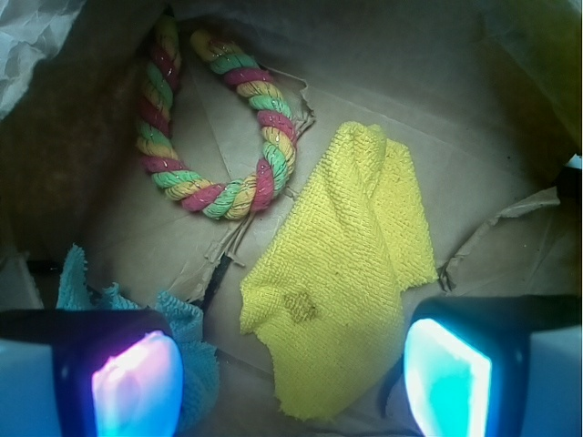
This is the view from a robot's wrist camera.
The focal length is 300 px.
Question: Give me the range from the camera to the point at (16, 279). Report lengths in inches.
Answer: Around 3.9 inches

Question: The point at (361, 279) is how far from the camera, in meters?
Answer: Around 0.128 meters

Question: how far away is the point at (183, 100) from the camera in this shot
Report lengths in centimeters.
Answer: Around 16.3 centimeters

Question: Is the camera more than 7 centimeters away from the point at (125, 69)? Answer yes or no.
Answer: Yes

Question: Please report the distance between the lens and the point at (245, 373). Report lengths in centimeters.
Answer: Around 15.1 centimeters

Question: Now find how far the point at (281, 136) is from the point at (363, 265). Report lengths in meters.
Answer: Around 0.069 meters

